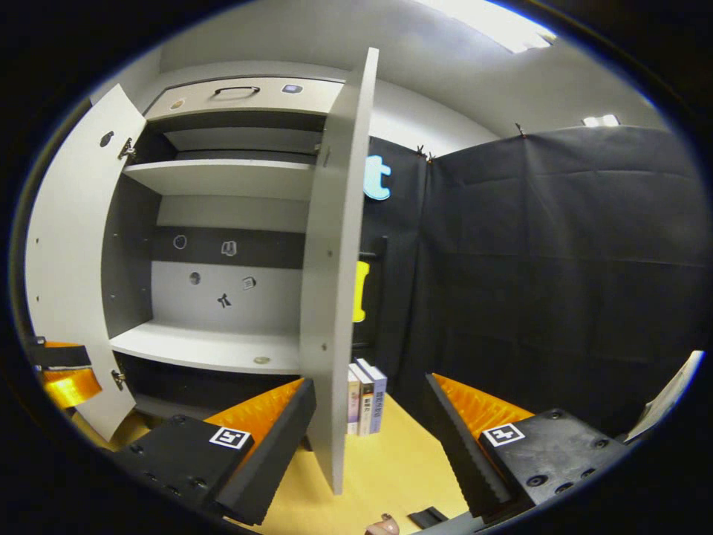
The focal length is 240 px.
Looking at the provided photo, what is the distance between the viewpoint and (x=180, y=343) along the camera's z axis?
415 millimetres

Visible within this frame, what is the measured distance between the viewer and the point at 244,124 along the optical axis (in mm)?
430

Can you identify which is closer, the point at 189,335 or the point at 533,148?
the point at 189,335

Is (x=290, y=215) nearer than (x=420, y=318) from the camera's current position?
Yes

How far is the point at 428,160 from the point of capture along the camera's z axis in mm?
1230

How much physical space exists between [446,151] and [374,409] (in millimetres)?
1636

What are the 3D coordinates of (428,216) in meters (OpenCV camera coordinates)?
(0.386, -0.311, 1.203)

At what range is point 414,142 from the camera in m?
1.240

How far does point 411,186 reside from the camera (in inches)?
47.03

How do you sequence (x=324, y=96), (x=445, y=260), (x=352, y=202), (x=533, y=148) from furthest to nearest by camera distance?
(x=445, y=260) > (x=533, y=148) > (x=324, y=96) > (x=352, y=202)

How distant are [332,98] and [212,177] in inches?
13.40

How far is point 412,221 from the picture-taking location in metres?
1.197

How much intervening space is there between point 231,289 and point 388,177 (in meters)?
0.970

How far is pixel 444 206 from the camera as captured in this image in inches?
43.62

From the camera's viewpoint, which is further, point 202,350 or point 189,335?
point 189,335

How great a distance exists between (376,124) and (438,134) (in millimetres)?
470

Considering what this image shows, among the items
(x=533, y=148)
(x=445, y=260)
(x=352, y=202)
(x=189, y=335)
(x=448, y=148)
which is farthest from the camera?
(x=448, y=148)

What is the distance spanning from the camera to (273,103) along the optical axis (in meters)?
0.373

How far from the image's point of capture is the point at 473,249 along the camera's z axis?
0.930 meters

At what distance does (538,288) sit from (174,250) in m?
1.178

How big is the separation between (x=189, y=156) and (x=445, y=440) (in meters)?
0.908

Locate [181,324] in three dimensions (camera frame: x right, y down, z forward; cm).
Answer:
(-52.1, 18.5, 54.2)

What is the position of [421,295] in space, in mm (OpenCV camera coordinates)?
(328, 159, 1157)
